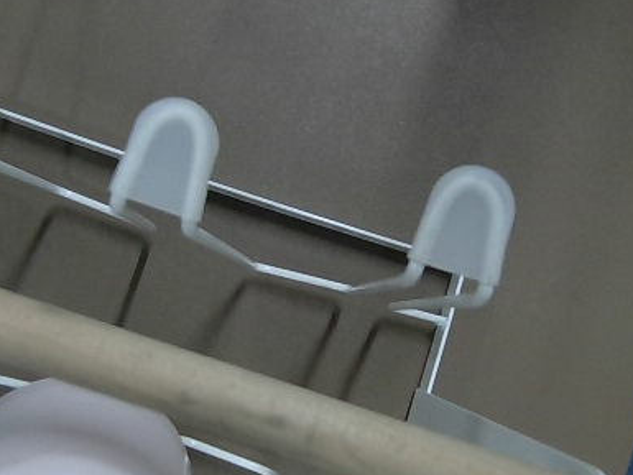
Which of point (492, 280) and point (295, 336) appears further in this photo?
point (295, 336)

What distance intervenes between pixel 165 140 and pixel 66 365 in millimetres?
53

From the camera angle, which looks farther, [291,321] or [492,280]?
[291,321]

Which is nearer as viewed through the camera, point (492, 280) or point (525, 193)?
point (492, 280)

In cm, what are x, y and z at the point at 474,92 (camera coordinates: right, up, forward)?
(6.9, 6.3, 34.0)

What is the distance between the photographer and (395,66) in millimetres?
338

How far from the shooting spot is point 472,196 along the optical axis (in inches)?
6.74

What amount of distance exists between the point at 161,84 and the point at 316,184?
7.9cm

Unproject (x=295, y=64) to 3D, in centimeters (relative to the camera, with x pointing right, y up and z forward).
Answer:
(-0.9, 7.5, 33.4)

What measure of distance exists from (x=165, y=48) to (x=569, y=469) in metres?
0.24

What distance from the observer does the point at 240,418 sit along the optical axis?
0.476 feet

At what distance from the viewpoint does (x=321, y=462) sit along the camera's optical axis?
0.485ft

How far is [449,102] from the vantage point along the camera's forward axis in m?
0.34

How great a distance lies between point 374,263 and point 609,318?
0.346ft

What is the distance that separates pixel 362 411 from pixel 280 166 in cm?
19.0

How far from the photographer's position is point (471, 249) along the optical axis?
6.74 inches

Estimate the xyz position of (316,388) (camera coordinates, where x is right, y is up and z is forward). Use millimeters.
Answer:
(0, -64, 319)

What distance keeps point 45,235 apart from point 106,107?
0.06m

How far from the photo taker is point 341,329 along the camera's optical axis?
32.3cm

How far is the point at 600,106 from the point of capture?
0.34m

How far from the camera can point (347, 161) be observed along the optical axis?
332 mm
